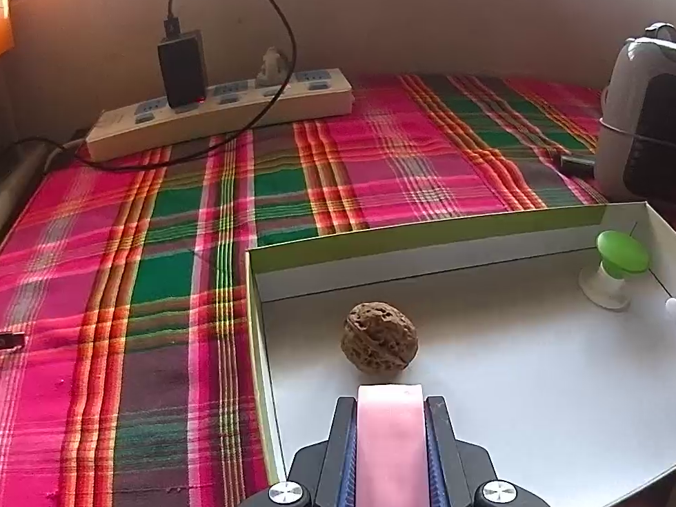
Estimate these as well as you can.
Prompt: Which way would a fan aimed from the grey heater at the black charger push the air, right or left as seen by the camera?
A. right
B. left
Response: B. left

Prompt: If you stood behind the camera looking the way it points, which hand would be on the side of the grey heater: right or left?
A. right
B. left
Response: A. right

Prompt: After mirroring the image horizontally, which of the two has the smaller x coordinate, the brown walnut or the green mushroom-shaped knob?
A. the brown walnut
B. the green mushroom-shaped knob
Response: B. the green mushroom-shaped knob

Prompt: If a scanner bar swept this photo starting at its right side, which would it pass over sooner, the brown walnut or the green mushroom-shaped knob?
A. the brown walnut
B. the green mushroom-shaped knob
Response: B. the green mushroom-shaped knob

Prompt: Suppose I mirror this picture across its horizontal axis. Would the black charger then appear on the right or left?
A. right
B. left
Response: B. left

